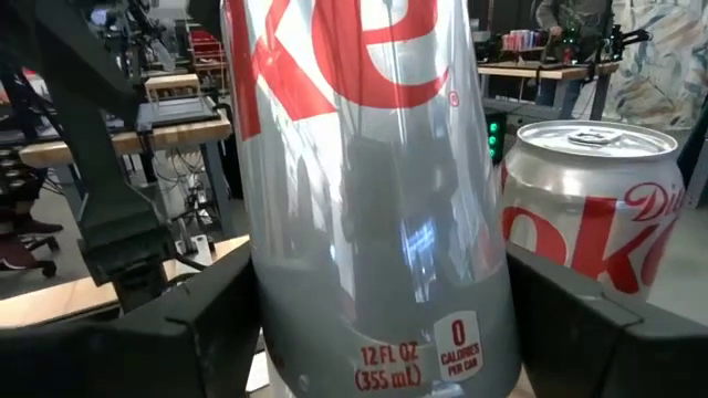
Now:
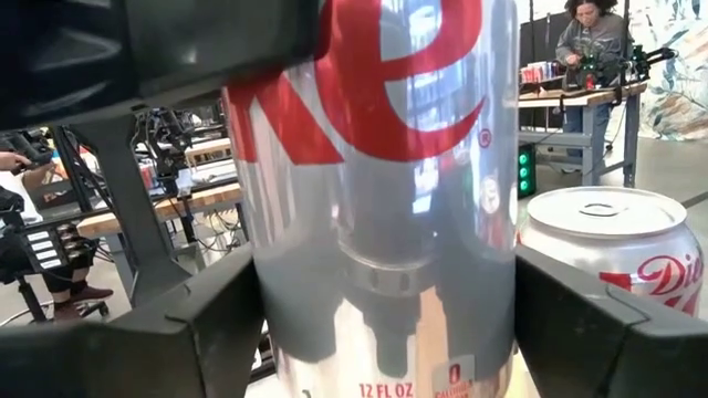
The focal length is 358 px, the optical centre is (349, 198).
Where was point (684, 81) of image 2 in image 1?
[651, 66]
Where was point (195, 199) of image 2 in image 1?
[156, 135]
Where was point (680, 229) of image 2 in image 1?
[669, 159]
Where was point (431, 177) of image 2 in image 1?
moved
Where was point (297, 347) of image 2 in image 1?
moved
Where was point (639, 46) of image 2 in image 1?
[618, 26]
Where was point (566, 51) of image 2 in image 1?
[551, 21]
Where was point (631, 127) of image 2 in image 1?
[597, 106]
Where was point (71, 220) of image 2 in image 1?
[12, 145]
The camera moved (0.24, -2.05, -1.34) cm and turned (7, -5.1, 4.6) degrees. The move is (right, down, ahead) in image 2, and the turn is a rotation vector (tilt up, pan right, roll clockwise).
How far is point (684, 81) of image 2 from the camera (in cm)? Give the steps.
In image 1: (651, 66)
Lens distortion: small
Corrected for the turn = (651, 66) rotated by (-7, 5.1, -4.6) degrees = (684, 80)
Shift in y = 80 - 81 = -1 px, too small to triangulate
Depth ≈ 362.4 cm
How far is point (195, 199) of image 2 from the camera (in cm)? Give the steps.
In image 1: (156, 135)
Lens distortion: small
Corrected for the turn = (156, 135) rotated by (-7, 5.1, -4.6) degrees = (195, 195)
Shift in y = 195 - 199 = -4 px, too small to triangulate
Depth ≈ 173.5 cm
